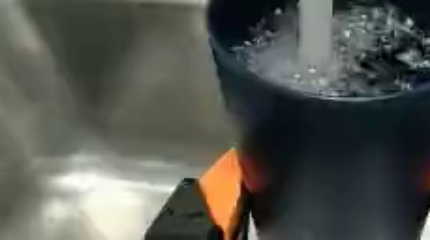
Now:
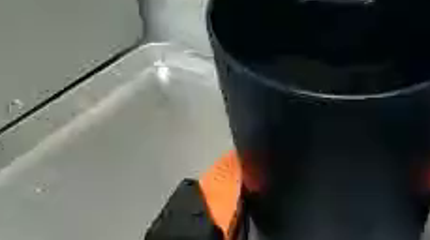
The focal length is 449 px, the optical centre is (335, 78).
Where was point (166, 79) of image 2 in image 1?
out of view
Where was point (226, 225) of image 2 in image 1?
on the gripper
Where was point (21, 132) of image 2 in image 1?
out of view
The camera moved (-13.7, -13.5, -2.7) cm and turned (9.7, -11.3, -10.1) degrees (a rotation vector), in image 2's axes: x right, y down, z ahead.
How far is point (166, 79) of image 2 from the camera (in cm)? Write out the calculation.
Same point in image 1: out of view, so can't triangulate
Depth ≈ 55.6 cm
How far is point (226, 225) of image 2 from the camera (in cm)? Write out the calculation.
Same point in image 1: it moves with the camera, so can't triangulate
Depth ≈ 13.0 cm
